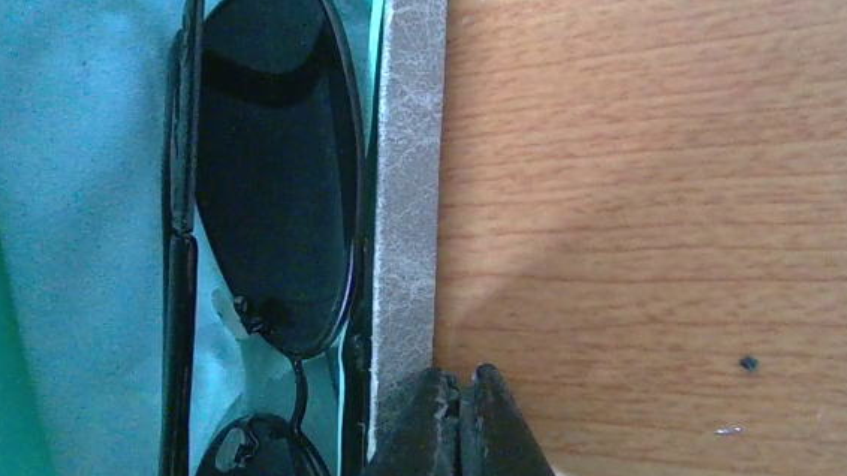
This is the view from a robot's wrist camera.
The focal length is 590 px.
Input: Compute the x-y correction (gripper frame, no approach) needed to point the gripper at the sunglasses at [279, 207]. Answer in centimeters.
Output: Aligning the claw with the sunglasses at [279, 207] in the tool frame takes 2.9 cm to the left and 2.7 cm up.
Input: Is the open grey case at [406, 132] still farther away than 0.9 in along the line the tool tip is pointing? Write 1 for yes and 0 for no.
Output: 0
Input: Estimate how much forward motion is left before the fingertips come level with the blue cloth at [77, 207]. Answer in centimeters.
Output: That'd be 1.9 cm.
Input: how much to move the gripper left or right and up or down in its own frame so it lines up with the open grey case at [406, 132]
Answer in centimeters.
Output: Move the gripper 0.8 cm to the left and 4.1 cm up.
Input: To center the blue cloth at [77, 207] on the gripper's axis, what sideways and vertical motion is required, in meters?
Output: Aligning the claw with the blue cloth at [77, 207] in the gripper frame takes 0.068 m to the left and 0.023 m up.
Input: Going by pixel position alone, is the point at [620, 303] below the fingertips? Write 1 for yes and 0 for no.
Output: 0.
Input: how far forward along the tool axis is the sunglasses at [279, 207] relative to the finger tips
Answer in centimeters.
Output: Roughly 1.2 cm.
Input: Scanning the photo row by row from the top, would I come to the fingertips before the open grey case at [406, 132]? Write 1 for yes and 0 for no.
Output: 0.
